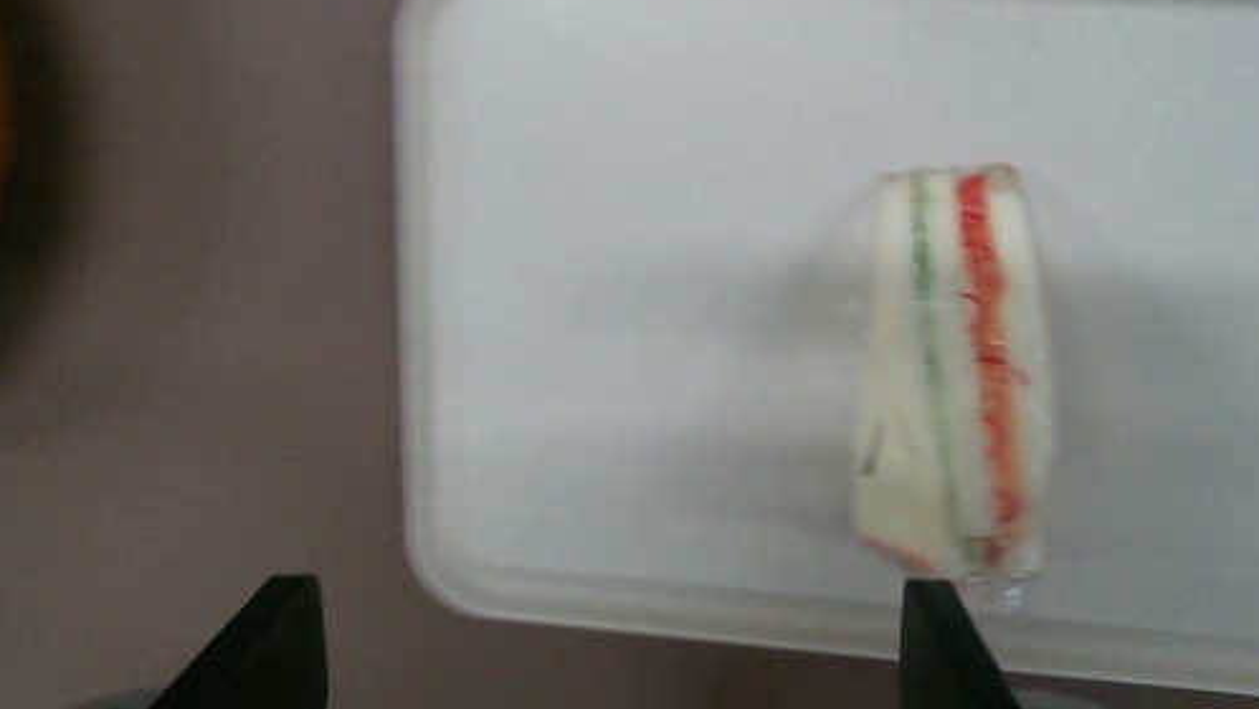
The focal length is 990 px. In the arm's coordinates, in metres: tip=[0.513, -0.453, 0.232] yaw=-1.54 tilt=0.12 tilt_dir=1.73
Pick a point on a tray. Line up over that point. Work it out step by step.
Tray: pixel (611, 239)
Spot straight below the gripper: (729, 307)
Error right in the picture ≈ -0.045 m
Error up in the picture ≈ 0.026 m
Picture right, in the arm's axes = (cos(yaw), sin(yaw)) = (cos(-1.54), sin(-1.54)) = (0.031, -1.000)
Picture up, in the arm's axes = (-sin(yaw), cos(yaw)) = (1.000, 0.031)
Move = error right * picture right + error up * picture up = -0.045 * (0.031, -1.000) + 0.026 * (1.000, 0.031) = (0.025, 0.046) m
Goal = tip + move = (0.513, -0.453) + (0.025, 0.046) = (0.538, -0.407) m
Distance to move = sqrt(0.025^2 + 0.046^2) = 0.052 m
Lined up before moving (within 0.02 m)? 0.052 >= 0.02, so no
